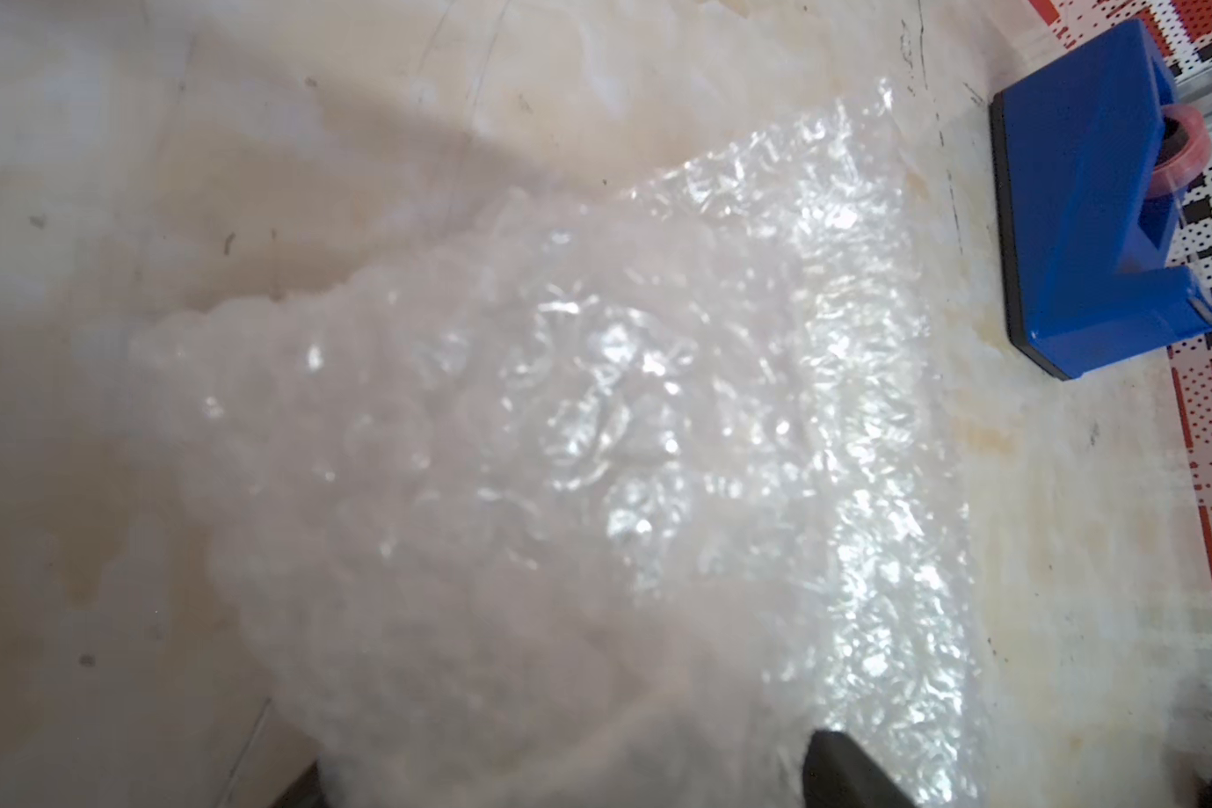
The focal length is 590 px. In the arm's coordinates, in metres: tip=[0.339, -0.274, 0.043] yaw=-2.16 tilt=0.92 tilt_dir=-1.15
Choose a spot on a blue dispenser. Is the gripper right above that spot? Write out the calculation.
Blue dispenser: pixel (1085, 200)
Spot straight below the gripper: (502, 733)
Offset right in the image ≈ 0.281 m
Offset up in the image ≈ 0.199 m
Image right, in the arm's axes = (cos(yaw), sin(yaw)) = (cos(-2.16), sin(-2.16)) = (-0.556, -0.831)
Image up, in the arm's axes = (-sin(yaw), cos(yaw)) = (0.831, -0.556)
Move = offset right × image right + offset up × image up = 0.281 × (-0.556, -0.831) + 0.199 × (0.831, -0.556) = (0.009, -0.344) m
New position = tip + move = (0.339, -0.274) + (0.009, -0.344) = (0.348, -0.618) m
Length of the move = √(0.009² + (-0.344)²) = 0.344 m
Lined up (within 0.02 m)? 0.344 ≥ 0.02, so no
